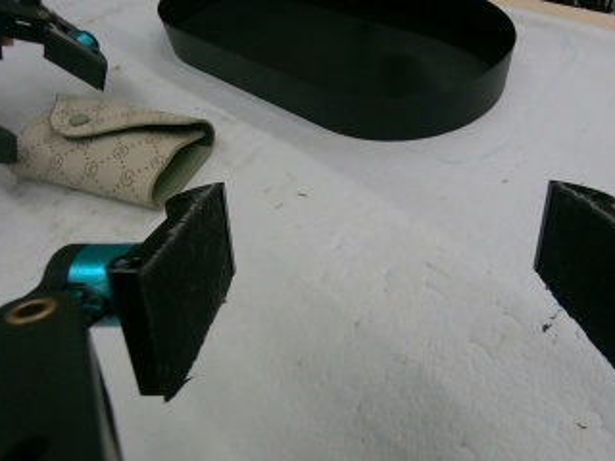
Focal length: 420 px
(1) From the image, estimate how long the beige key pouch really is. In inches, please. A rough figure will do.
Solution: 4 in
